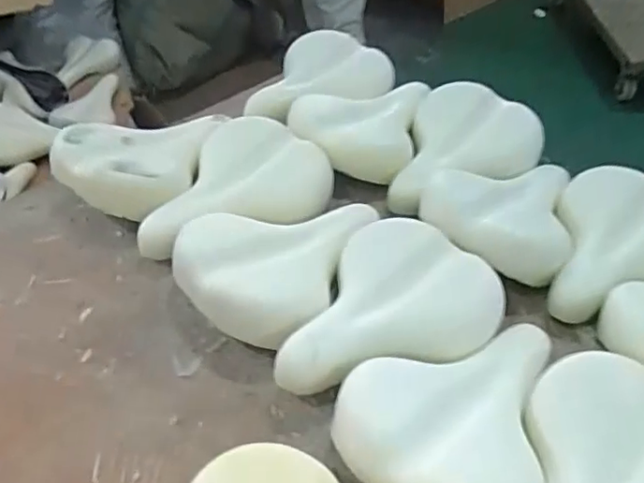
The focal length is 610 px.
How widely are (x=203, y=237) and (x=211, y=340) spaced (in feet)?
0.416

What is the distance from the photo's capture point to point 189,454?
597 mm

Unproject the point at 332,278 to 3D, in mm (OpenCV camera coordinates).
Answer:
(13, 44, 722)

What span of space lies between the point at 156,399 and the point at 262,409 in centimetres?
10.9

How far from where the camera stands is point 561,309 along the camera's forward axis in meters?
0.700

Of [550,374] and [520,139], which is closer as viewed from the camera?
[550,374]

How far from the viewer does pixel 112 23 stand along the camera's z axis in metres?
2.101

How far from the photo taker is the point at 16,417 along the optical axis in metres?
0.615

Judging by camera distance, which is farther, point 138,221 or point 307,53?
point 307,53

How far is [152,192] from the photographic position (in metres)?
0.782

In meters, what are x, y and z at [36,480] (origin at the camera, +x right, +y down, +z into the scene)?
(-0.259, 0.218, 0.565)

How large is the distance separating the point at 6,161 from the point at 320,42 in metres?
0.814

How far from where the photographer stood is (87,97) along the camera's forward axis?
1.642 metres

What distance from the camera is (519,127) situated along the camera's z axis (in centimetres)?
86.6

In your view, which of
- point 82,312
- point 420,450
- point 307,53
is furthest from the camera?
point 307,53

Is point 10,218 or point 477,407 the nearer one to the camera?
point 477,407

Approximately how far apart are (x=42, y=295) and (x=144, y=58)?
1640 mm

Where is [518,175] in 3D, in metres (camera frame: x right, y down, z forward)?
(0.283, -0.095, 0.863)

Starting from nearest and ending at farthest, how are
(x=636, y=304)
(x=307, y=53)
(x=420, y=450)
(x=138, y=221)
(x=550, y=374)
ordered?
(x=420, y=450) → (x=550, y=374) → (x=636, y=304) → (x=138, y=221) → (x=307, y=53)

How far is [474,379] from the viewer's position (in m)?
0.588

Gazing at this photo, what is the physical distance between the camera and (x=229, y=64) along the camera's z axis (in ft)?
7.271

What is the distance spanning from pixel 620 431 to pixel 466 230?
0.969 feet

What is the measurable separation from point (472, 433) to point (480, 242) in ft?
0.898
